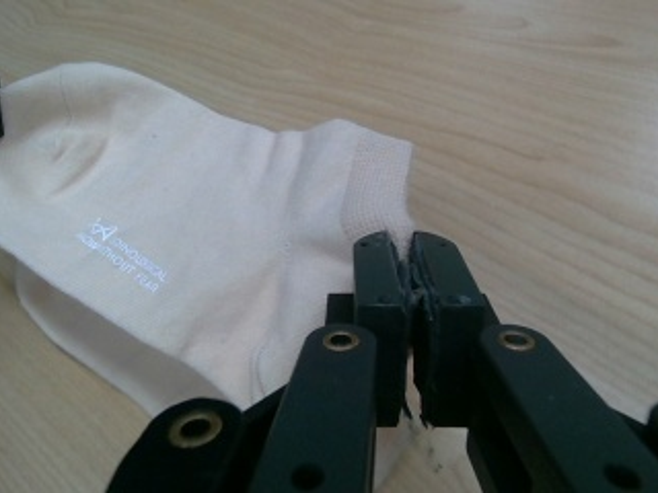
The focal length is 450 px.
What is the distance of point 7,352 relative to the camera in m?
0.194

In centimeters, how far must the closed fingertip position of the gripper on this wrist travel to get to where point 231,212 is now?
5.6

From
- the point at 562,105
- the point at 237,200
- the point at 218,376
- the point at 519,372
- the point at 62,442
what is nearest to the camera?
the point at 519,372

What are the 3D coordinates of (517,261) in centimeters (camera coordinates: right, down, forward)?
(7.3, 0.6, 16.6)

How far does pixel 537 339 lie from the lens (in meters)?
0.069

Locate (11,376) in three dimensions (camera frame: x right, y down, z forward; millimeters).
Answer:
(-125, 52, 187)

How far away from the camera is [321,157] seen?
123mm

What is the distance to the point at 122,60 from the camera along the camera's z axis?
306mm

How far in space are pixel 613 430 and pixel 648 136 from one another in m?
0.187

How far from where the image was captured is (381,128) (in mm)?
221

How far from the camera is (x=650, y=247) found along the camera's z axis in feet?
0.517

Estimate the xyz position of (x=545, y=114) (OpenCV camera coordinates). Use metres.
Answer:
(0.103, -0.063, 0.204)

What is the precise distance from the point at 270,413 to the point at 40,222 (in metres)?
0.128

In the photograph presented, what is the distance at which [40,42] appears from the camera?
1.124ft

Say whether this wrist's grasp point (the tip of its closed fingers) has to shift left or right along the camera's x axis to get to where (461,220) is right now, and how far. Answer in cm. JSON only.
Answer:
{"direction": "right", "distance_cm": 3.7}

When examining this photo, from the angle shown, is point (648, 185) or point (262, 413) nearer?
point (262, 413)

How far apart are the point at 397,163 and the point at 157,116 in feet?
0.343

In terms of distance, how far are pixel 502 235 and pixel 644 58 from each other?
132 millimetres

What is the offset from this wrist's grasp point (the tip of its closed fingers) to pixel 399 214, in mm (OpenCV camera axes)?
(0, -14, 1)

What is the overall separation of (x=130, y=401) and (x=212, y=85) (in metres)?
0.183

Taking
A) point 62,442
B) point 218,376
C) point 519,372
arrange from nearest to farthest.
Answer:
point 519,372
point 218,376
point 62,442

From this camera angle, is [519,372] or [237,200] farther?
[237,200]

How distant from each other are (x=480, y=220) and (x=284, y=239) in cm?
9.6

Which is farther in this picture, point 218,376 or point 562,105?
point 562,105

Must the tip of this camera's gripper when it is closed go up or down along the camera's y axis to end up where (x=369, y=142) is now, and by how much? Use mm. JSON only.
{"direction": "up", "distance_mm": 35}

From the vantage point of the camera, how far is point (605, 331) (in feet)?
0.477

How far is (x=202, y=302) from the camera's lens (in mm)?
117
